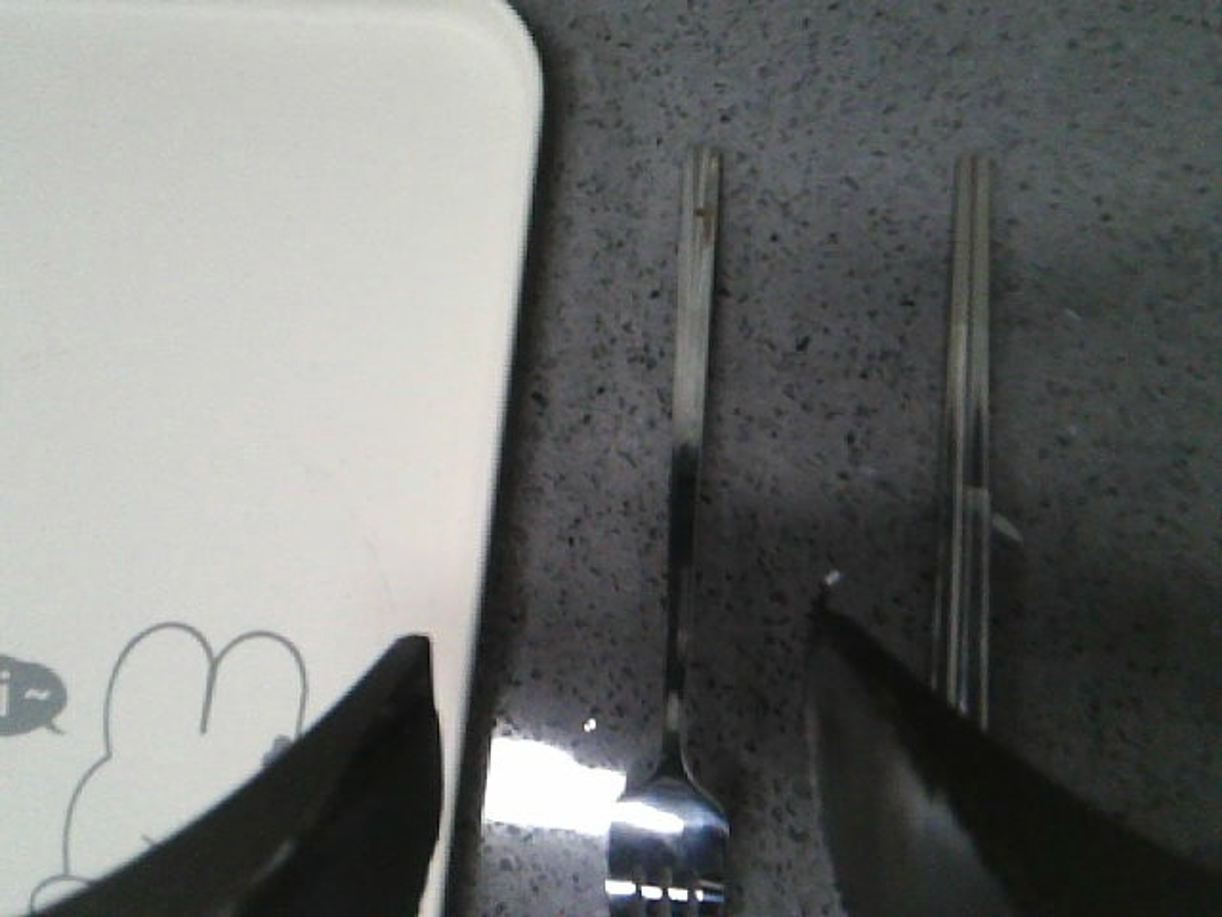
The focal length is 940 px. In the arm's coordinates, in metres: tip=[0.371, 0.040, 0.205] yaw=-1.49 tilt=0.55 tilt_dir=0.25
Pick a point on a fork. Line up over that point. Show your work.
Fork: pixel (684, 480)
Spot straight below the gripper: (671, 656)
Offset right in the picture ≈ 0.005 m
Offset up in the picture ≈ 0.038 m
Picture right, in the arm's axes = (cos(yaw), sin(yaw)) = (cos(-1.49), sin(-1.49)) = (0.081, -0.997)
Picture up, in the arm's axes = (-sin(yaw), cos(yaw)) = (0.997, 0.081)
Move = offset right × picture right + offset up × picture up = 0.005 × (0.081, -0.997) + 0.038 × (0.997, 0.081) = (0.038, -0.002) m
Goal = tip + move = (0.371, 0.040) + (0.038, -0.002) = (0.409, 0.038) m
Distance to move = √(0.038² + (-0.002)²) = 0.038 m
Lined up before the move (within 0.02 m)? 0.038 ≥ 0.02, so no
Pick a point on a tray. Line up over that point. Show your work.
Tray: pixel (249, 344)
Spot straight below the gripper: (671, 656)
Offset right in the picture ≈ -0.098 m
Offset up in the picture ≈ 0.074 m
Picture right, in the arm's axes = (cos(yaw), sin(yaw)) = (cos(-1.49), sin(-1.49)) = (0.081, -0.997)
Picture up, in the arm's axes = (-sin(yaw), cos(yaw)) = (0.997, 0.081)
Move = offset right × picture right + offset up × picture up = -0.098 × (0.081, -0.997) + 0.074 × (0.997, 0.081) = (0.066, 0.104) m
Goal = tip + move = (0.371, 0.040) + (0.066, 0.104) = (0.437, 0.144) m
Distance to move = √(0.066² + 0.104²) = 0.123 m
Lined up before the move (within 0.02 m)? 0.123 ≥ 0.02, so no
